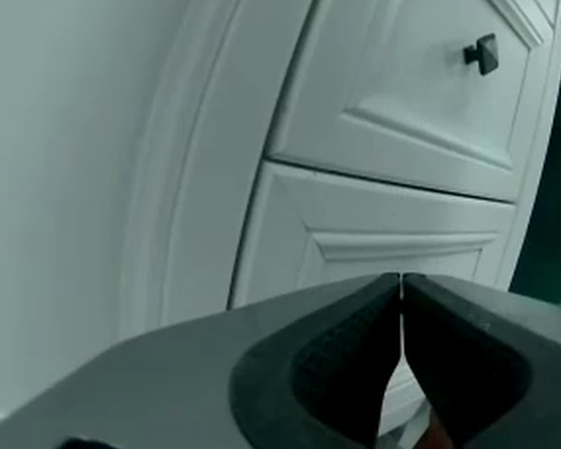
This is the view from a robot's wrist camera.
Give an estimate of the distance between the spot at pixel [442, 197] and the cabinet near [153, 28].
Around 0.201 m
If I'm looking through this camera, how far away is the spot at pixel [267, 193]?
Around 0.143 m
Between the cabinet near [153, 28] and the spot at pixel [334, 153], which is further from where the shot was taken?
The spot at pixel [334, 153]
